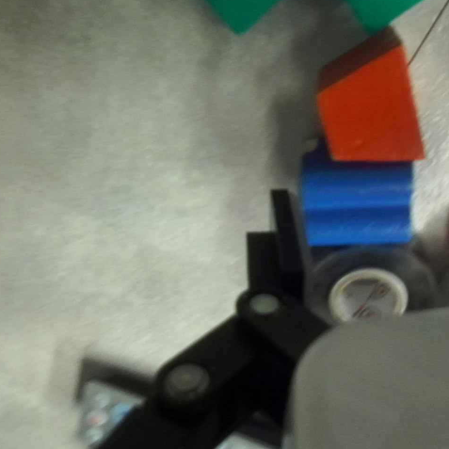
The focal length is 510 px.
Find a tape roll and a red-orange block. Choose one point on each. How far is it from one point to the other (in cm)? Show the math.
Tape roll: pixel (370, 304), depth ≈ 22.0 cm
Red-orange block: pixel (375, 110), depth ≈ 16.8 cm
Difference across the image ≈ 7.5 cm
Depth difference = 22.0 - 16.8 = 5.2 cm
Straight-line distance = √(difference across the image² + depth difference²) = √(7.5² + 5.2²) = 9.1 cm
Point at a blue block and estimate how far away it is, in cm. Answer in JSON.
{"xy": [356, 204], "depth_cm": 19.1}
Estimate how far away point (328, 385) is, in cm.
7.2
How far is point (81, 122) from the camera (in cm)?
22.8
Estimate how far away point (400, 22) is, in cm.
19.1
